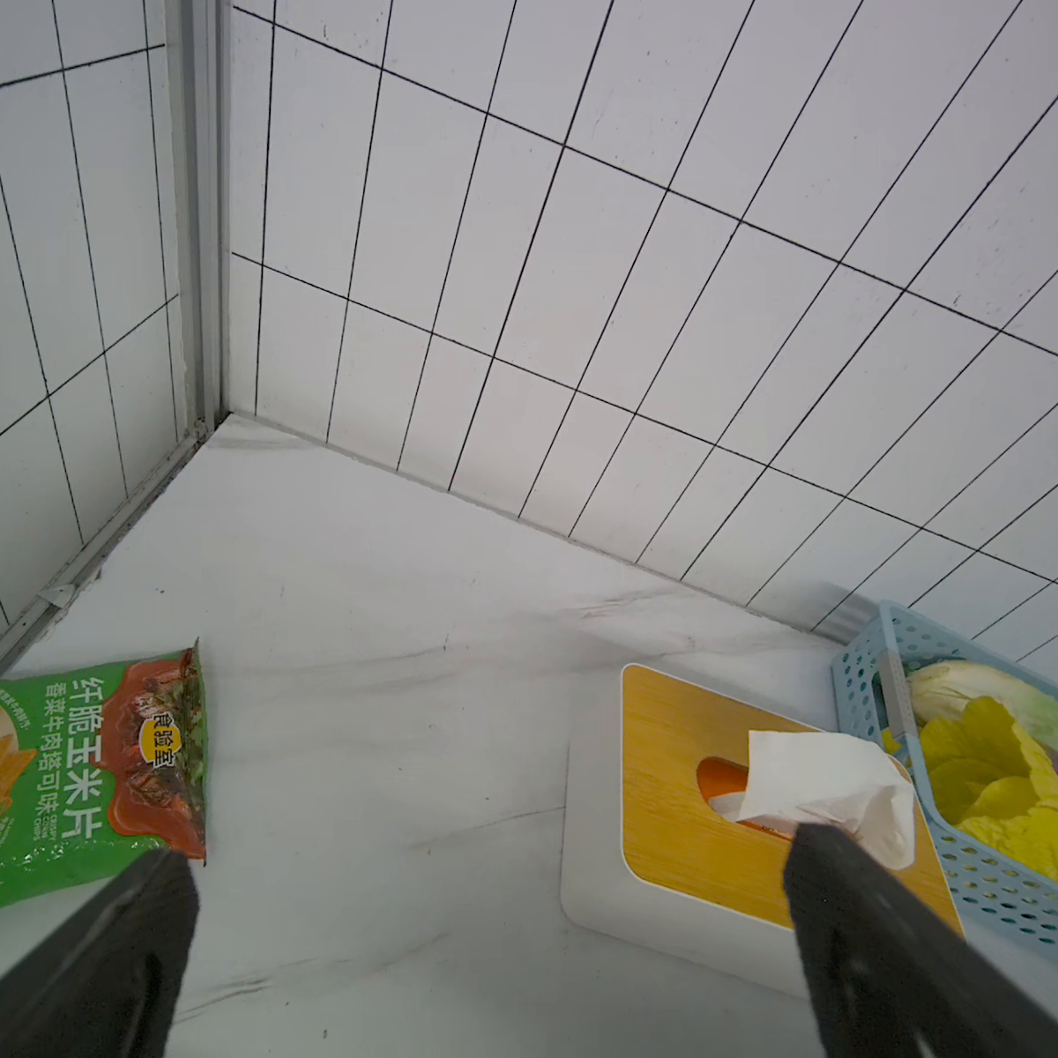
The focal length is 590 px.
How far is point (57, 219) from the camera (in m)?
0.36
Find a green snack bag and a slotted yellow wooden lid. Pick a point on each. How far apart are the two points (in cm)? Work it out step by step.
Green snack bag: pixel (53, 780), depth ≈ 30.7 cm
Slotted yellow wooden lid: pixel (718, 861), depth ≈ 32.1 cm
Offset across the image ≈ 35.3 cm
Depth offset = 32.1 − 30.7 = 1.4 cm
Total distance = √(offset across the image² + depth offset²) = √(35.3² + 1.4²) = 35.3 cm
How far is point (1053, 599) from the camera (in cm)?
56.3
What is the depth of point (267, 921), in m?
0.33
